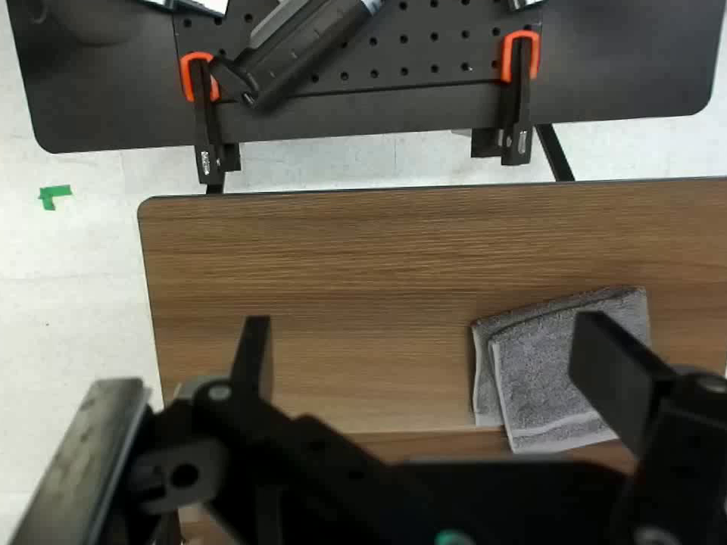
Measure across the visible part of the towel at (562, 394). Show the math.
Real size ≈ 17.0 cm
Opposite edges: (554, 300), (568, 450)
Size in the image = sqrt((568 - 554)^2 + (450 - 300)^2) = 151 px
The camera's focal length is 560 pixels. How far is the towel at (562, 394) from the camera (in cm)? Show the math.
Distance from the camera = focal length * real size / size in the image = 560 * 17.0 / 151 = 63.0 cm
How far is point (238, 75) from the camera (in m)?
0.425
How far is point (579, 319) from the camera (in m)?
0.157
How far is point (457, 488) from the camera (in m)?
0.088
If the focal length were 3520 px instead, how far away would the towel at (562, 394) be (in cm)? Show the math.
Distance from the camera = focal length * real size / size in the image = 3520 * 17.0 / 151 = 396.3 cm
